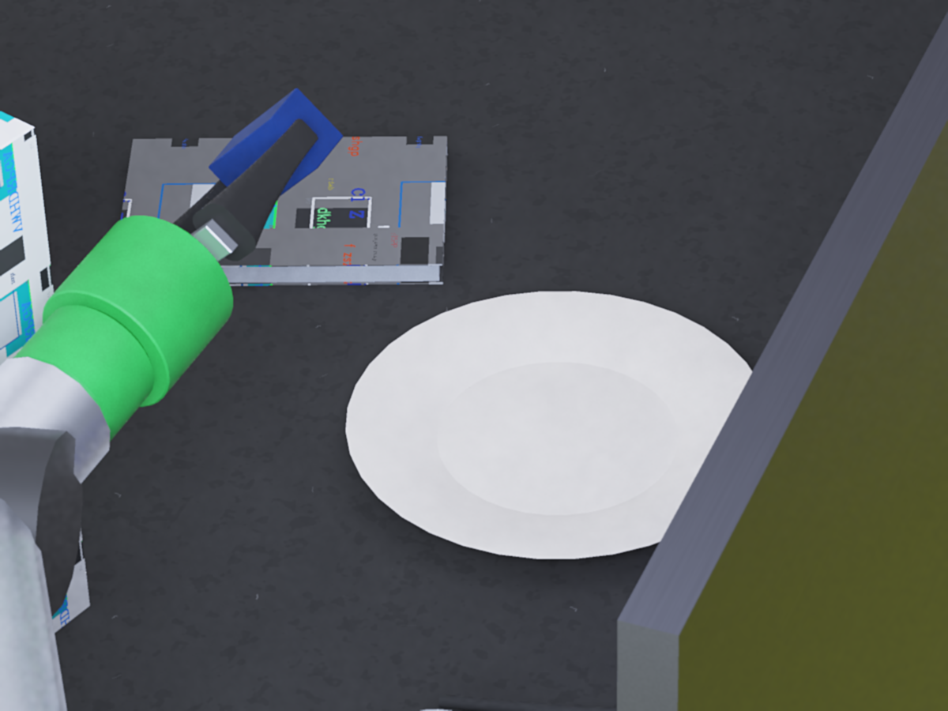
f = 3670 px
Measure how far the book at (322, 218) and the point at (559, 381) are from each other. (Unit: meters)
0.19 m

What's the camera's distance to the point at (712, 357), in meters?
1.94 m

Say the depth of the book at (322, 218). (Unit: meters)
2.05 m

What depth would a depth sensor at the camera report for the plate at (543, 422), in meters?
1.92 m

